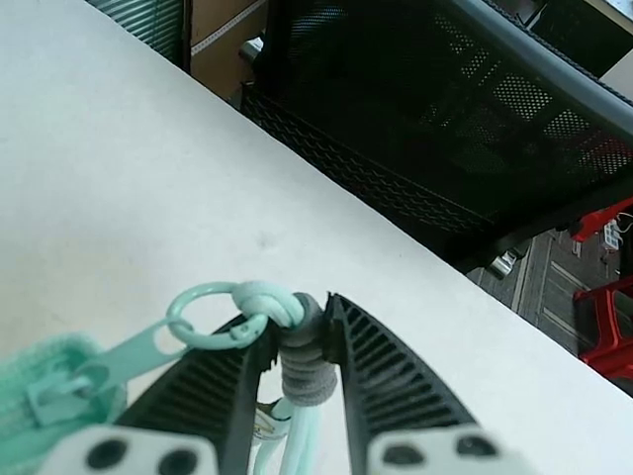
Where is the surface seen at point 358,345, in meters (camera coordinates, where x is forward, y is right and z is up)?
(0.111, 0.008, -0.027)

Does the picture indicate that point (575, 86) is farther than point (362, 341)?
Yes

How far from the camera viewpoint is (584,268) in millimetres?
1599

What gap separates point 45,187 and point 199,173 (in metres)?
0.105

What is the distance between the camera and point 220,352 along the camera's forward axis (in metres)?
0.108

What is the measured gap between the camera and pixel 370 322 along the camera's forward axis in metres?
0.121

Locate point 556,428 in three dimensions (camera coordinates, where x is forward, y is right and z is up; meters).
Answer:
(0.382, 0.196, -0.163)

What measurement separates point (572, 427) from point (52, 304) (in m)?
0.418

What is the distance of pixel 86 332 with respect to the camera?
27.7 centimetres

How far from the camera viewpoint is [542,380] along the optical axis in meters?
0.398

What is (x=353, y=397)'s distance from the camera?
95 millimetres

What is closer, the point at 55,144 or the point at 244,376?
the point at 244,376

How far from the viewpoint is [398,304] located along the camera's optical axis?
37.3 centimetres

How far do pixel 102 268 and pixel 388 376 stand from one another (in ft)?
0.840

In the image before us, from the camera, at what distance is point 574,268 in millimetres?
1579

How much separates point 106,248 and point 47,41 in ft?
0.617

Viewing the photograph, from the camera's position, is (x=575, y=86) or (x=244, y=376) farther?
(x=575, y=86)
